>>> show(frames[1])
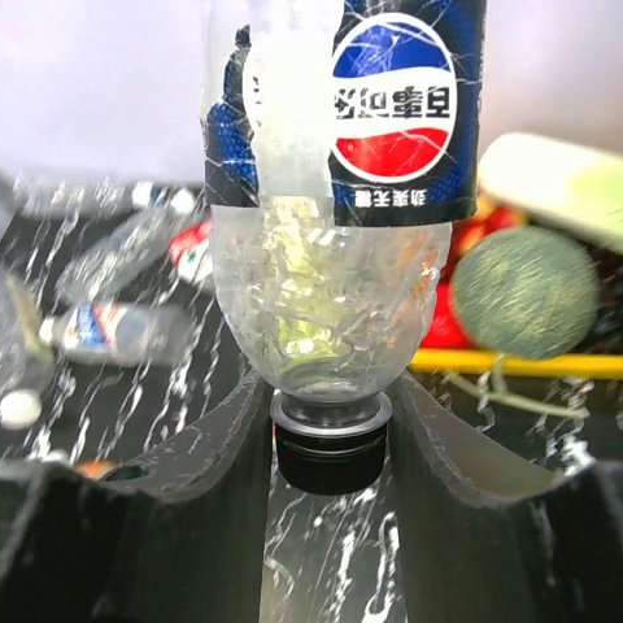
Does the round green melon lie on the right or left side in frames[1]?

right

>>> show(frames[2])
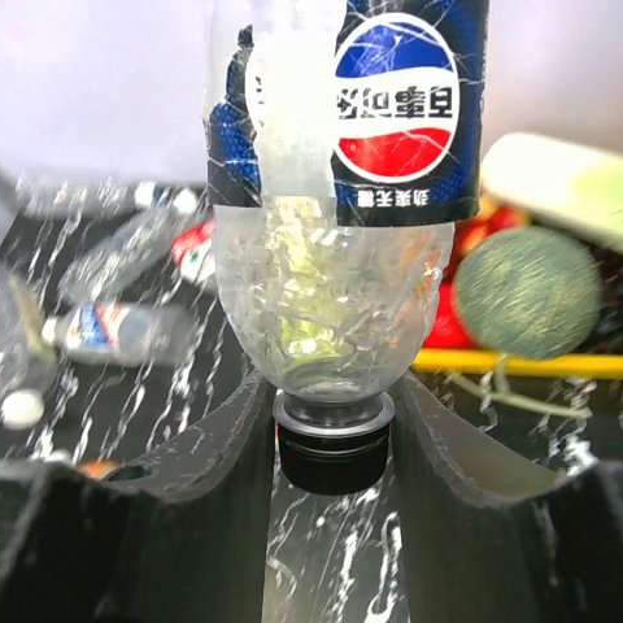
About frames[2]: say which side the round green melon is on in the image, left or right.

right

